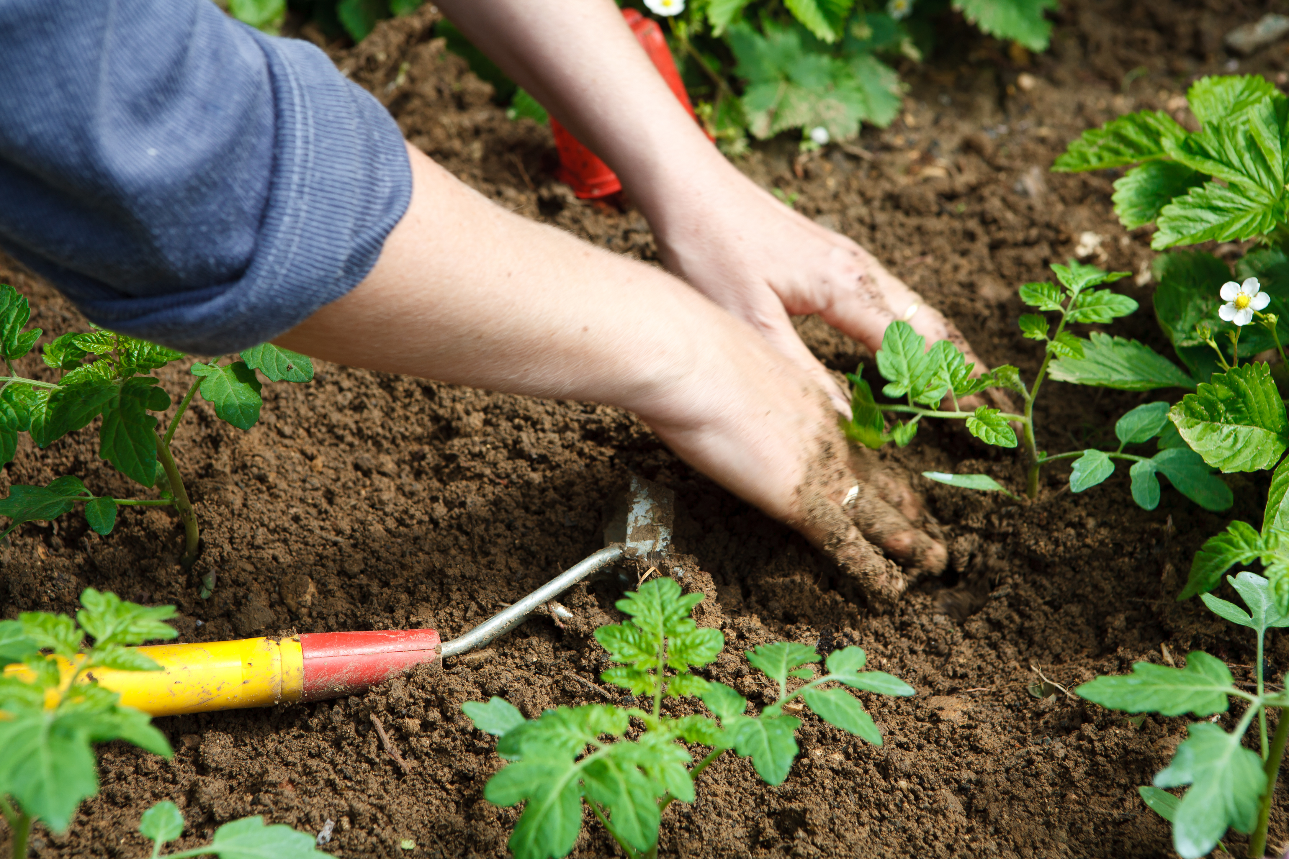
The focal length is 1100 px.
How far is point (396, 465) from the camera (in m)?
0.67
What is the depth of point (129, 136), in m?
0.39
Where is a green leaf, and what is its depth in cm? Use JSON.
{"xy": [1165, 688], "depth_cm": 43.7}
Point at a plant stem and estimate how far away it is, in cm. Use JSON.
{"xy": [183, 511], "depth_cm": 59.1}
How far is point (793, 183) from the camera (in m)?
0.85
